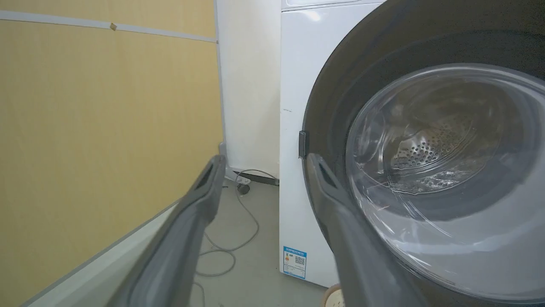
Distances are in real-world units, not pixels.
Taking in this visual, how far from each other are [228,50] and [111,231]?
90.9 centimetres

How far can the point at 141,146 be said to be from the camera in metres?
0.76

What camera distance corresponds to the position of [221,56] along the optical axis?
3.466 feet

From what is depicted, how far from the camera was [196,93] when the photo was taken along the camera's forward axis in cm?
95.1

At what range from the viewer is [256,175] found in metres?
1.25

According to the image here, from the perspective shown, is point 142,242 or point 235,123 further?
point 235,123

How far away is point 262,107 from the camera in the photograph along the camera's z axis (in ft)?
3.53

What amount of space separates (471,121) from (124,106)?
35.54 inches

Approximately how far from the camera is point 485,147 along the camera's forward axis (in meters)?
0.38

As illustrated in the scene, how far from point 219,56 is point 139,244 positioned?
92.6 centimetres

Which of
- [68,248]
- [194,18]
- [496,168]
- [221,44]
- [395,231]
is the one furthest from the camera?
[221,44]

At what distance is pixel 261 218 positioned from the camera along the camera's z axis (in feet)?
3.16

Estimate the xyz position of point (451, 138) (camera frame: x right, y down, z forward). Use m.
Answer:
(0.361, -0.019, 0.403)

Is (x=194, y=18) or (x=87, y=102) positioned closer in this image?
(x=87, y=102)

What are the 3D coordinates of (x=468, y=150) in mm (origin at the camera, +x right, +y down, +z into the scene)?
(391, 4, 396)

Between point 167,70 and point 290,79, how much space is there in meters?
0.58

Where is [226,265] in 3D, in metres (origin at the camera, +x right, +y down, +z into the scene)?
(-0.155, 0.417, 0.736)

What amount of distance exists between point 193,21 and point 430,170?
949mm

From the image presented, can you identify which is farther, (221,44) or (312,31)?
(221,44)

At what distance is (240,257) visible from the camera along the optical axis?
764 mm

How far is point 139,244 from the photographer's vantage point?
828 millimetres

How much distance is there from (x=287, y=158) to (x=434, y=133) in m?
0.31

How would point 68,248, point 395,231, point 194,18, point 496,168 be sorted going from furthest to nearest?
point 194,18, point 68,248, point 395,231, point 496,168
